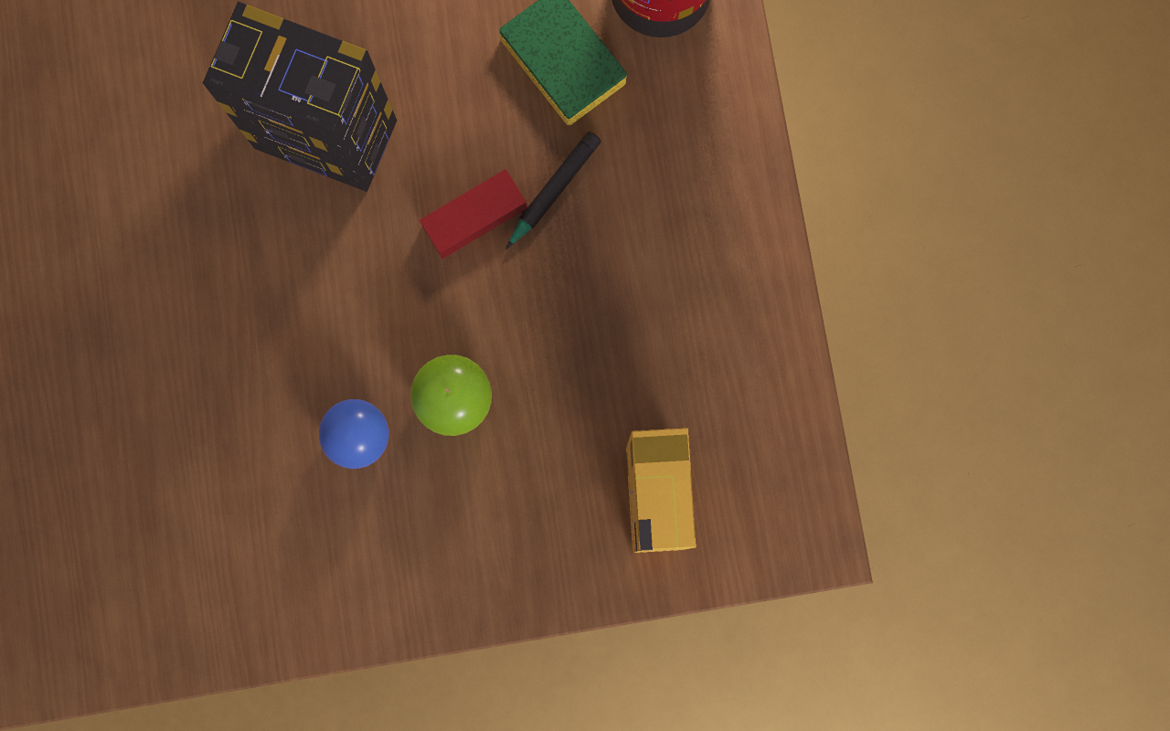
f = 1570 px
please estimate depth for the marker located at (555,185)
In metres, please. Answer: 1.32 meters.
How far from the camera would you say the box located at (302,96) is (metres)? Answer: 1.16 meters.
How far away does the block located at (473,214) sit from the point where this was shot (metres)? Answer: 1.31 meters.
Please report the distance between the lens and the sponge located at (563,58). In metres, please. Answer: 1.32 meters.
